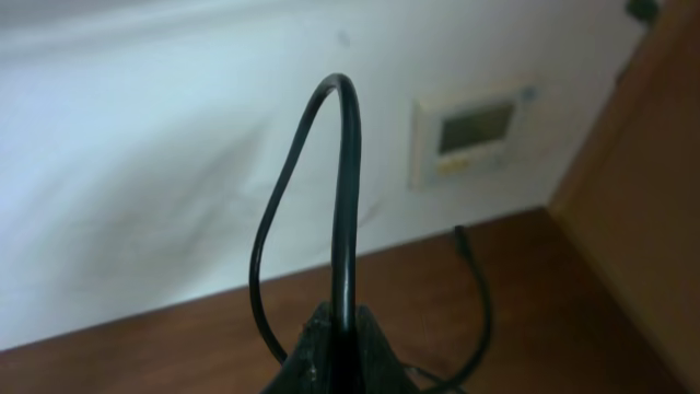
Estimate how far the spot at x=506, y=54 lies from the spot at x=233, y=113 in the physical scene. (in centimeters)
I'd say 25.7 cm.
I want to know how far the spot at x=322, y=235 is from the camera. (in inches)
The spot at x=322, y=235 sits about 18.7 in away.
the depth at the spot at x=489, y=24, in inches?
About 12.0 in.
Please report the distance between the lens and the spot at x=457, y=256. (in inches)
The camera is 20.6 in from the spot at x=457, y=256.
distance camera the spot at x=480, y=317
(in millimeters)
Estimated at 466 mm.
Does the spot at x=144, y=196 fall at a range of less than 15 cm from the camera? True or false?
False.
